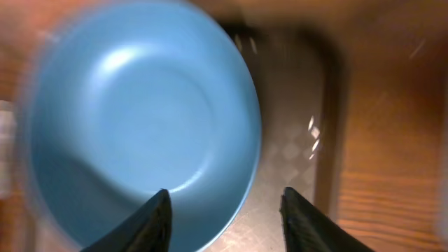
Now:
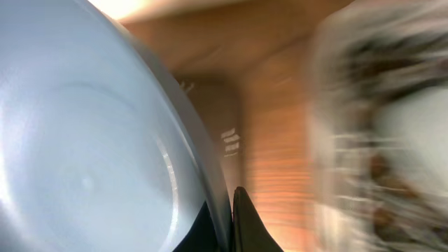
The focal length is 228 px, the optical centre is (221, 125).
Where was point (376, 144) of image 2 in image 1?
out of view
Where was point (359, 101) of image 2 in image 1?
out of view
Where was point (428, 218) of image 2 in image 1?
out of view
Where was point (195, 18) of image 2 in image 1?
out of view
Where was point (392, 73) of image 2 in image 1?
out of view
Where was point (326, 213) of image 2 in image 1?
out of view
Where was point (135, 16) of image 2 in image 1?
out of view
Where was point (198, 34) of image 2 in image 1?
out of view
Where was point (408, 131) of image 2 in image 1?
out of view
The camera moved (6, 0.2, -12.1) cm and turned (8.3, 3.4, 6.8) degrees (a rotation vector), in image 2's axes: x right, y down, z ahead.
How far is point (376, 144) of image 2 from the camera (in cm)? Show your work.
Same point in image 1: out of view, so can't triangulate
Depth ≈ 26.0 cm
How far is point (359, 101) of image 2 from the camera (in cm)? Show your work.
Same point in image 1: out of view, so can't triangulate
Depth ≈ 27.1 cm
